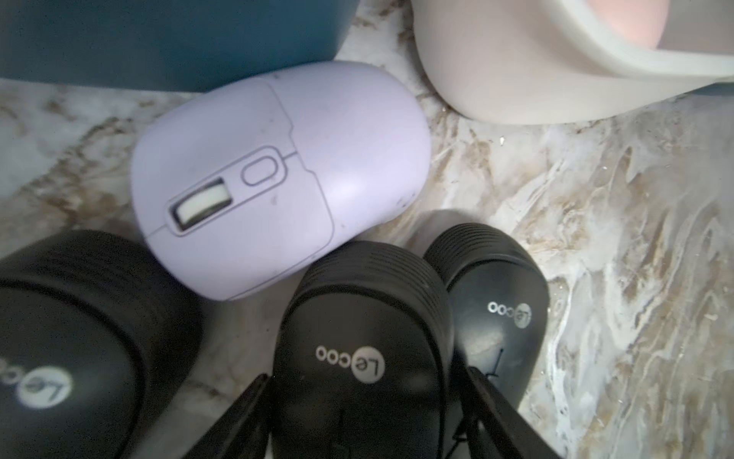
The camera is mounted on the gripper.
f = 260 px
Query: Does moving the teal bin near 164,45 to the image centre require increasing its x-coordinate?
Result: yes
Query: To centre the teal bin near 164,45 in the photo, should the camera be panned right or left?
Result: left
